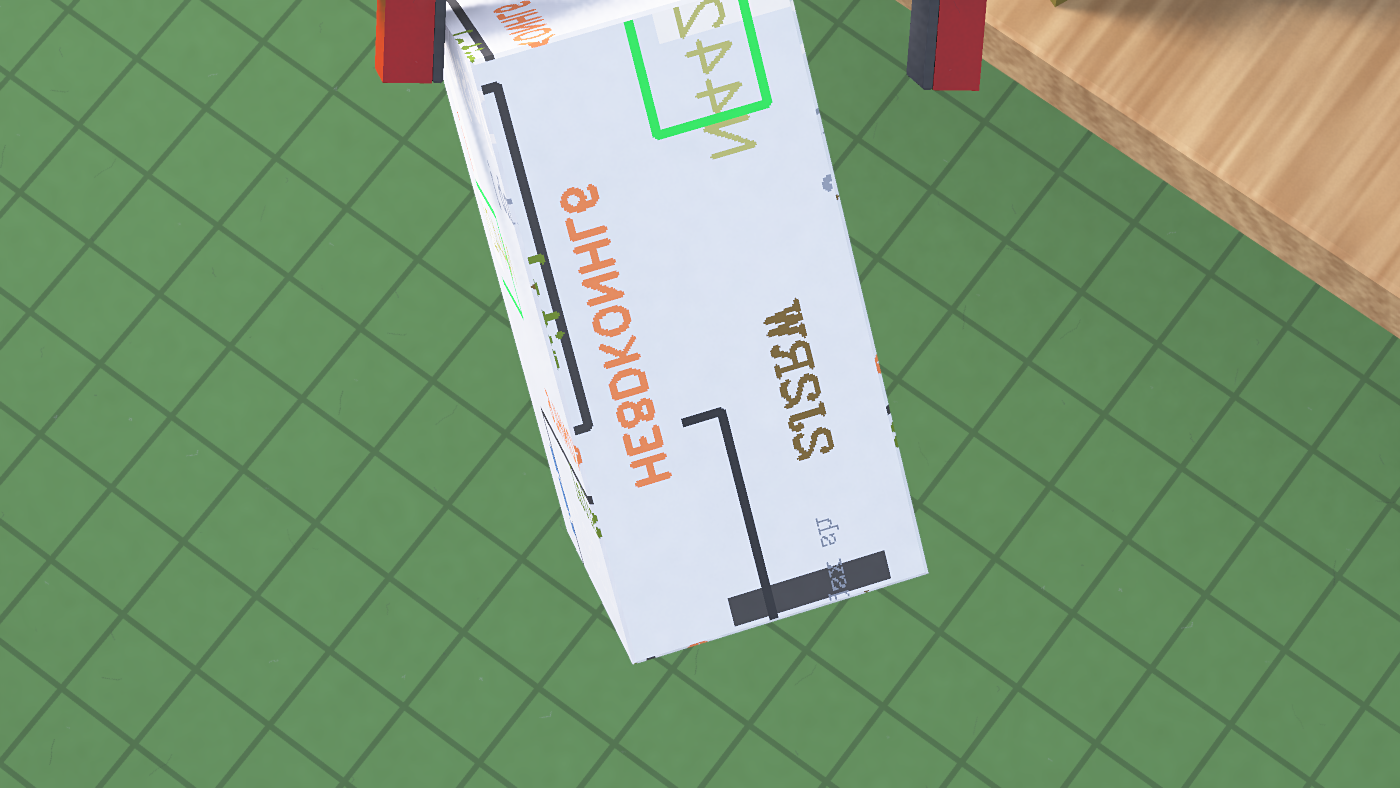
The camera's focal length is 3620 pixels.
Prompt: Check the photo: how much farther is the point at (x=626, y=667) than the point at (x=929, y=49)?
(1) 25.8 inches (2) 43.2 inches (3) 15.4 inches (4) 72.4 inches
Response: 2

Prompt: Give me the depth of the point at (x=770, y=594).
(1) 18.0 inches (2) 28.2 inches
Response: 2

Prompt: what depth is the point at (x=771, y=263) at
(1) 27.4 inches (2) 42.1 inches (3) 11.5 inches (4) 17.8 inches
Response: 1

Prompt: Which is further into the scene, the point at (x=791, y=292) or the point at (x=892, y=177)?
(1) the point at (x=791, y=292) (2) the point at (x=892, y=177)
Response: 2

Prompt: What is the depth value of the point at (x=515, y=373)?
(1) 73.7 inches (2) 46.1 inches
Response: 1

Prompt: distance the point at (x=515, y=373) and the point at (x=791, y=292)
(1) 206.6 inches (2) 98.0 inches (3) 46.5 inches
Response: 3

